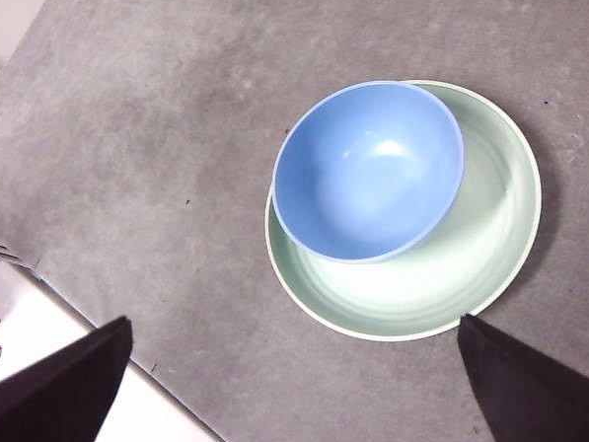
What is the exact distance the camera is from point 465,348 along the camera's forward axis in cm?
11.8

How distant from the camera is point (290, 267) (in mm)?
356

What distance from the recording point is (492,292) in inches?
11.03

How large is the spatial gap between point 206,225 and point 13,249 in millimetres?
288

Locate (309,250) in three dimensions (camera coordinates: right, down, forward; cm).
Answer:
(1.0, 2.0, 29.8)

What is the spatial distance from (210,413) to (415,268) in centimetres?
20.1

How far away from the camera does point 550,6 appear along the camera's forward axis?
344 mm

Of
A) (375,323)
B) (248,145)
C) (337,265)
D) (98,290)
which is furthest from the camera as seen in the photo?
(98,290)

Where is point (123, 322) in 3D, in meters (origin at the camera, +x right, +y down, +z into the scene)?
(-0.046, 0.027, 0.120)

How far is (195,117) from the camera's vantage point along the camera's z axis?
47.8cm

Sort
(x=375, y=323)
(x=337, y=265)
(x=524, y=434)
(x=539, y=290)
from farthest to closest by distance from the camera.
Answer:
1. (x=337, y=265)
2. (x=375, y=323)
3. (x=539, y=290)
4. (x=524, y=434)

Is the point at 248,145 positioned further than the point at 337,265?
Yes

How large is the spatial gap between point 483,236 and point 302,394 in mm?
175

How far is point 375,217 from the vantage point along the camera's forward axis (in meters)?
0.345

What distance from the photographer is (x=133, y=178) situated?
49.1 centimetres

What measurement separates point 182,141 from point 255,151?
98 mm

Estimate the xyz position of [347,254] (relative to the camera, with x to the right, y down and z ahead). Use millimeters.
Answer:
(37, 23, 304)

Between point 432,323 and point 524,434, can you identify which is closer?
point 524,434

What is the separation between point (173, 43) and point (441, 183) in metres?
0.386

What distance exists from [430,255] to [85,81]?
0.510 m

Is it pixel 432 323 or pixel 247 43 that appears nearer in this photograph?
pixel 432 323

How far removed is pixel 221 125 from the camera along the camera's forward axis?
45.6 cm

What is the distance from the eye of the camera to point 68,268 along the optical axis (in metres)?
0.490
